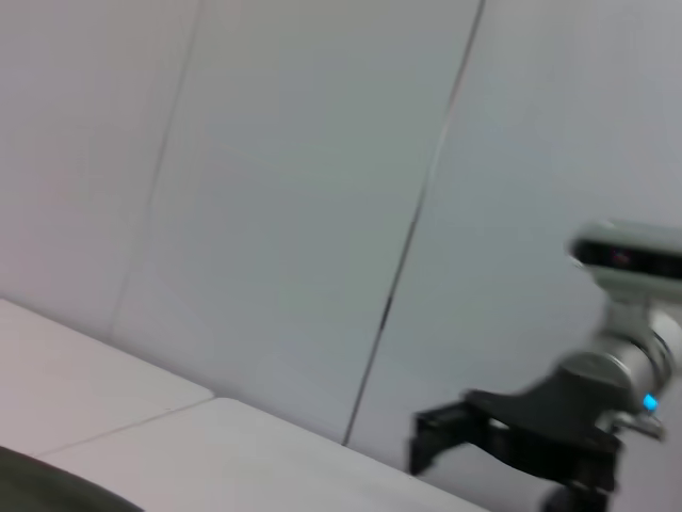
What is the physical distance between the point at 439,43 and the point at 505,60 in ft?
0.28

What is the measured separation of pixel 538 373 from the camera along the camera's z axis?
776 mm

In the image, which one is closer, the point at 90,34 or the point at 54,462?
the point at 54,462

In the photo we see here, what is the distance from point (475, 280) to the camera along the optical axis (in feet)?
2.62

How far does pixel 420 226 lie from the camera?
0.82 m

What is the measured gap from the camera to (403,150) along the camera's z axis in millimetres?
829

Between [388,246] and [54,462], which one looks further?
[388,246]

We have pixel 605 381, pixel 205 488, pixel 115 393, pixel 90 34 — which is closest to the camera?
pixel 605 381

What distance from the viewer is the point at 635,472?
2.440 ft

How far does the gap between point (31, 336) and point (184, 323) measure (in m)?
0.20

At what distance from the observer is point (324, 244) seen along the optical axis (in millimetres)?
856

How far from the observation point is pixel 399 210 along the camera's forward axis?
82.9 centimetres

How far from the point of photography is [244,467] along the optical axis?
67.0cm

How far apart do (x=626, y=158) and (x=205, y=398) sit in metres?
0.59

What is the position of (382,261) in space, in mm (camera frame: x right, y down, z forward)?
(62, 3, 833)

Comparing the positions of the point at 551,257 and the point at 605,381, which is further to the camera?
the point at 551,257

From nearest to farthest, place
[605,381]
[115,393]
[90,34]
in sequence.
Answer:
[605,381], [115,393], [90,34]

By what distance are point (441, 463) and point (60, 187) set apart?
2.190 feet

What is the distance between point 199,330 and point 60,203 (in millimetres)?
292

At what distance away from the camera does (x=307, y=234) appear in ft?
2.83

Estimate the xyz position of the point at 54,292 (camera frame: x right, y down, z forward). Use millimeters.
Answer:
(-413, 49, 972)

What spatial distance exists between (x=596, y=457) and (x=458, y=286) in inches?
15.93

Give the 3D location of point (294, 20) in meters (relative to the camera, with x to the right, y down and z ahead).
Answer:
(-0.052, -0.320, 0.875)
